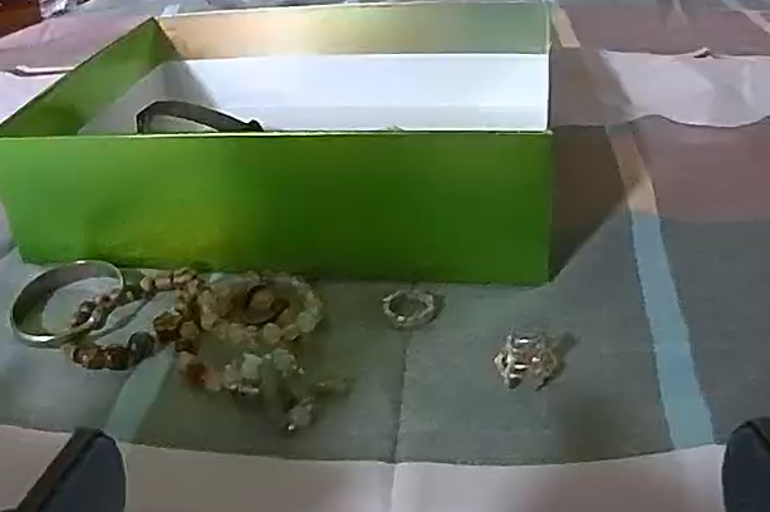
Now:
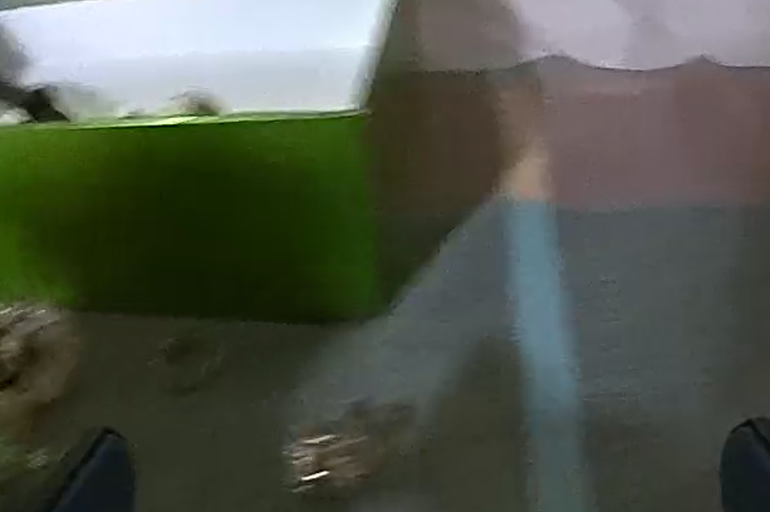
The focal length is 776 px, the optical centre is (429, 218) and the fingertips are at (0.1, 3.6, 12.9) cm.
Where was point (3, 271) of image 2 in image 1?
[239, 249]
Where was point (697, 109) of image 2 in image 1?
[766, 155]
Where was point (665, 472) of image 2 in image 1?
[750, 375]
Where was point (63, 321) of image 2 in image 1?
[302, 284]
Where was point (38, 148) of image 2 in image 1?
[273, 153]
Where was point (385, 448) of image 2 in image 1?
[561, 361]
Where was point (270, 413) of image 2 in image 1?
[477, 340]
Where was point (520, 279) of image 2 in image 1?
[641, 262]
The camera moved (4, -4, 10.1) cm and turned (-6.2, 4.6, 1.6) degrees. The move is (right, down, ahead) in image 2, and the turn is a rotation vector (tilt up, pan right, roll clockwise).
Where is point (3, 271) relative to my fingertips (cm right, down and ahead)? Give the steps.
In image 1: (239, 249)
Lens distortion: too large to triangulate
Estimated depth ≈ 23.7 cm
Right of the camera ≈ -14.7 cm
Down from the camera ≈ 1.8 cm
Offset = (right, down, depth) − fingertips = (-14.7, 1.8, 23.7) − (0.1, 3.6, 12.9) = (-14.8, -1.8, 10.8) cm
If I closed now, would that point be between the fingertips? no
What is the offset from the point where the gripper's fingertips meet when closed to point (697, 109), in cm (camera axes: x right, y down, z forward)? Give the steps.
In image 1: (766, 155)
Lens distortion: significant, but it mostly cancels in the depth
With the camera's turn undone = (766, 155) rotated by (6.2, -4.6, -1.6) degrees = (696, 64)
Parallax in y = 64 − 109 = -45 px
Pixels from centre = 64 − 218 = -154 px
Depth = (focal length × move down − pixels from centre × move ahead) / parallax = (776 × (-4) − (-154) × 10.1) / (-45) = (-3104 − (-1555.4)) / (-45) = -1548.6 / (-45) = 34.4 cm
Right of the camera ≈ 12.5 cm
Down from the camera ≈ -5.0 cm
Offset = (right, down, depth) − fingertips = (12.5, -5.0, 34.4) − (0.1, 3.6, 12.9) = (12.4, -8.6, 21.5) cm
If I closed now, would that point be between the fingertips? no
